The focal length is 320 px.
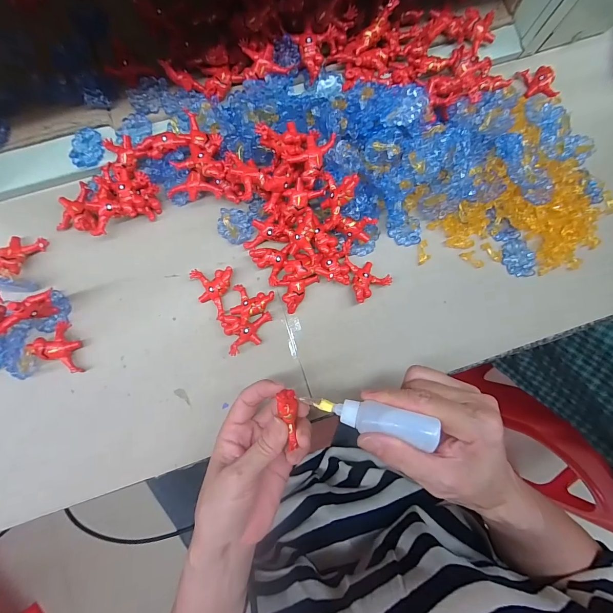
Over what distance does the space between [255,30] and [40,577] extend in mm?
1362

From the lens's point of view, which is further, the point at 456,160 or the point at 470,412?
the point at 456,160

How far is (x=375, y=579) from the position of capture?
256mm

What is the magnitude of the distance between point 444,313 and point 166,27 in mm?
382

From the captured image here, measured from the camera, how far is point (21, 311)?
26.3 cm

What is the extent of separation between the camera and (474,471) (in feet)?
0.66

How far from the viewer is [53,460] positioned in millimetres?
289

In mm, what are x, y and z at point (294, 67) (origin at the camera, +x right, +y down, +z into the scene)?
(-11, -226, 303)

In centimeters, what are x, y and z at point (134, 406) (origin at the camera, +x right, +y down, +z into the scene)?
(-15.9, 9.2, 29.7)

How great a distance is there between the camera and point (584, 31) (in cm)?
33.2

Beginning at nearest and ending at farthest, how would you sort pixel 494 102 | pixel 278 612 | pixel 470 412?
1. pixel 470 412
2. pixel 278 612
3. pixel 494 102

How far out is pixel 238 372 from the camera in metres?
0.30

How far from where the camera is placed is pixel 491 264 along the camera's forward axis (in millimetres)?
318

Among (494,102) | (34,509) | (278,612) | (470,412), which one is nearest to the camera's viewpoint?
(470,412)

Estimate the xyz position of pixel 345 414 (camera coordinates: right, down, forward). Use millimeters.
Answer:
(27, 74, 221)

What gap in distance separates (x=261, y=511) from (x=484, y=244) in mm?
316

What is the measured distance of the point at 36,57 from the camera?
0.980ft

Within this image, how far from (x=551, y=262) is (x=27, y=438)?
52.0cm

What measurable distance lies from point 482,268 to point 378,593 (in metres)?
0.29

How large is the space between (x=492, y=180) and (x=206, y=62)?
0.29 metres

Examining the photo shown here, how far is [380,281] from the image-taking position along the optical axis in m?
0.30

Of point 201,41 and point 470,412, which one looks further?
point 201,41

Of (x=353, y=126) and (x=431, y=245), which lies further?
(x=431, y=245)
